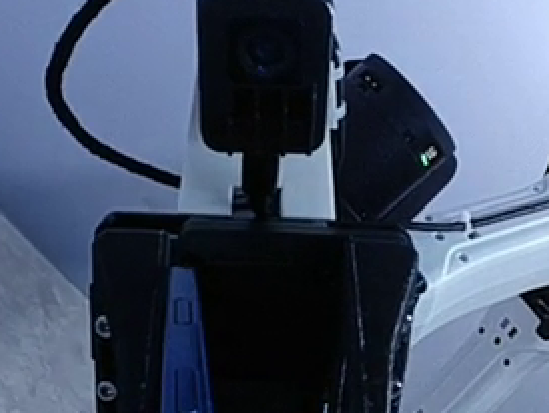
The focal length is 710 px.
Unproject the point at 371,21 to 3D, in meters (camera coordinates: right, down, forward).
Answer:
(0.108, -0.198, 0.745)

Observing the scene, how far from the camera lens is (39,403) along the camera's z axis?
537 mm

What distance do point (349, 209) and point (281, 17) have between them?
0.12m

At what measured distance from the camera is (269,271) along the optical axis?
0.21 metres

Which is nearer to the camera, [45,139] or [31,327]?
[31,327]

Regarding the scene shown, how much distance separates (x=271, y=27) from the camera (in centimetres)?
17.9

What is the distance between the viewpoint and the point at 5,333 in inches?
22.44

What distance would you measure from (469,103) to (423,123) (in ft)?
1.62

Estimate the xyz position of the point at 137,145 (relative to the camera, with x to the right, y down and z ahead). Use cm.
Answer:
(-15.4, -6.9, 78.4)

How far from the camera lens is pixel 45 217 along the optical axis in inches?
31.81

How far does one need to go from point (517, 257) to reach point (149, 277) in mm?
267

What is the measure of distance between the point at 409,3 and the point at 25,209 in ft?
1.65

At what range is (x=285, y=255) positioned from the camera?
0.21 metres

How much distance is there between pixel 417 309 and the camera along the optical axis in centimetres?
36.9

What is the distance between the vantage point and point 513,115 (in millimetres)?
756

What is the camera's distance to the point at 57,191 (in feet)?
2.63

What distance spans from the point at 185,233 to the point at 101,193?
61.5cm

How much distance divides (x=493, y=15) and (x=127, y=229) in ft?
2.09

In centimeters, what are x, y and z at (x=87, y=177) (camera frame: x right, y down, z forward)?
(-21.5, -3.4, 79.5)
